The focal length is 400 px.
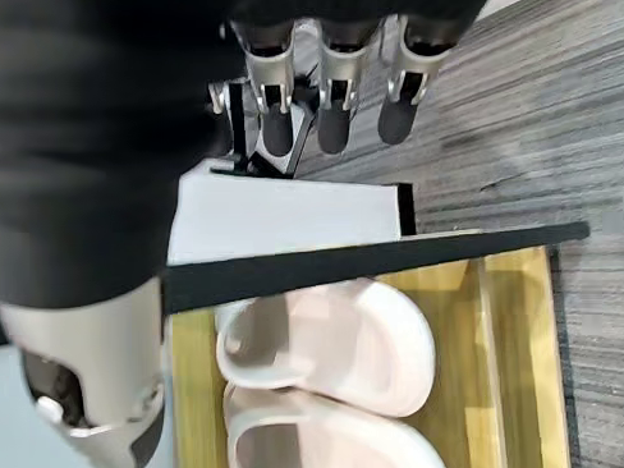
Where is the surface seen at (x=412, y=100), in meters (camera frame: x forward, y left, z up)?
(0.173, -0.041, 0.055)

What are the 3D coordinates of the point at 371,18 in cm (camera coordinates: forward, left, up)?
(7.6, -1.1, 4.0)

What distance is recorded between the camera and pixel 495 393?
0.433 m

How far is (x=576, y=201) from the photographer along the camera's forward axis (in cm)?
59.1

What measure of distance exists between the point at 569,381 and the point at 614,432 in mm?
72

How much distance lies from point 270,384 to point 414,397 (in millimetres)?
111

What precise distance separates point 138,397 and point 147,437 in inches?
0.55

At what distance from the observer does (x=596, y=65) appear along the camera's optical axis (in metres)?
0.572

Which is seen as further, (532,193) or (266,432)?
(532,193)

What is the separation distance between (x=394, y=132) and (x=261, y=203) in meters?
0.447

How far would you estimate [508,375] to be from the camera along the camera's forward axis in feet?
1.823

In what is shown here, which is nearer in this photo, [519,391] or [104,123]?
[104,123]

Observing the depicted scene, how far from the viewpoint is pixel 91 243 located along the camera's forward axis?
4.5cm

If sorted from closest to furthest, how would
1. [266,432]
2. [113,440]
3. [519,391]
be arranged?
[113,440]
[266,432]
[519,391]

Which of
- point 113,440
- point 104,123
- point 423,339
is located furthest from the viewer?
point 423,339

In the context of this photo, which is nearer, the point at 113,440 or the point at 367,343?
the point at 113,440

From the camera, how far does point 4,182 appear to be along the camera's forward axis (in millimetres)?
38

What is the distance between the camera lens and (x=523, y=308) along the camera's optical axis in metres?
0.586

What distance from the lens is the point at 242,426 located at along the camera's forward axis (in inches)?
11.97

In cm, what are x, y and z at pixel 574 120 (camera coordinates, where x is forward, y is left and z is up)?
(58.9, -34.5, 15.1)

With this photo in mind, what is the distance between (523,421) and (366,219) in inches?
15.14

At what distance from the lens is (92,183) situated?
0.140 ft

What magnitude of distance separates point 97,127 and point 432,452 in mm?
275
